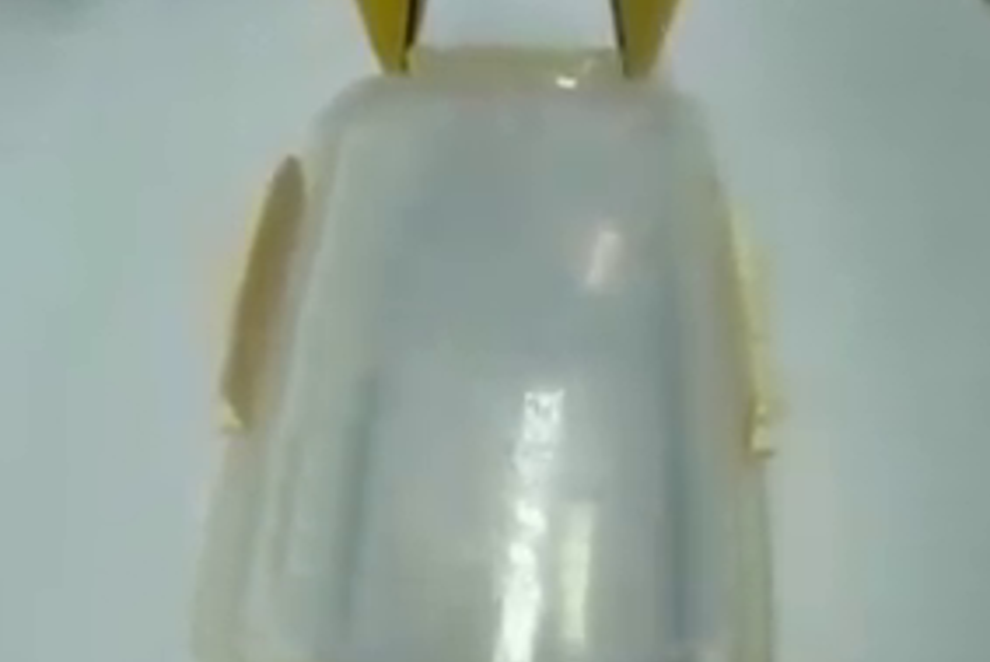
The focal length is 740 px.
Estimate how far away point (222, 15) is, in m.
0.381
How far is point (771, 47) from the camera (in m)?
0.313
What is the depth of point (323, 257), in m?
0.234
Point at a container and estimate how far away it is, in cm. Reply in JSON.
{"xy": [484, 576], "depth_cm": 19.5}
